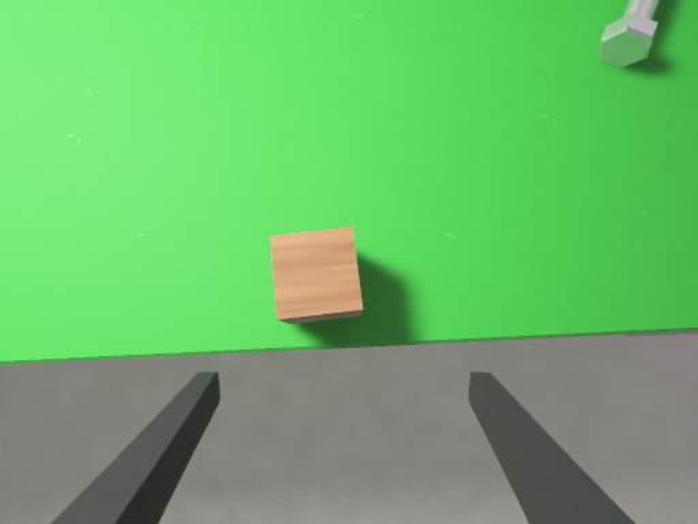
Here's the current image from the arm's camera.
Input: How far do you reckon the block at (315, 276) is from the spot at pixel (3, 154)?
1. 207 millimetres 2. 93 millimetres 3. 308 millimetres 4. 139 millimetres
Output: 1.
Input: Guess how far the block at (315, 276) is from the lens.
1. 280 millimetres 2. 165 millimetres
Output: 2.
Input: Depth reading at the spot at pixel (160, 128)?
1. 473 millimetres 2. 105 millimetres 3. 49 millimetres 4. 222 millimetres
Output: 4.
